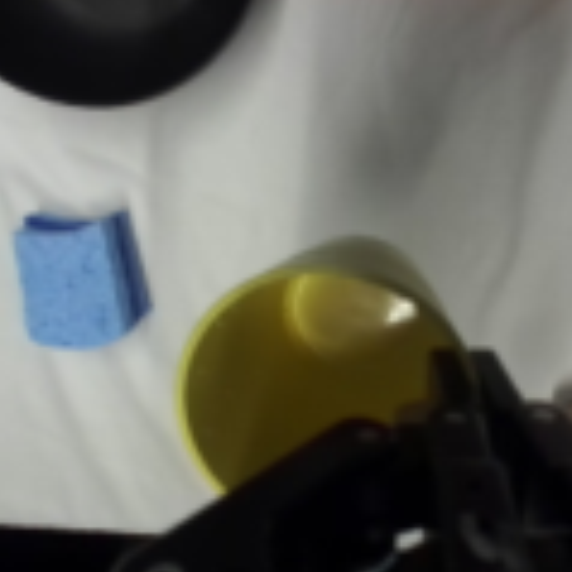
Is point (x=36, y=261) at less than 0.19 m from the camera?
no

Which of the black bowl at (x=88, y=45) or the yellow cup at (x=310, y=372) is the shorter distance from the camera?
yellow cup

Work out how far point (x=382, y=463) is from the camera's viewpoint. [metres] No need to be exact.
0.11

What is the depth value of point (x=228, y=435) (metres)? No need to be exact.
0.17

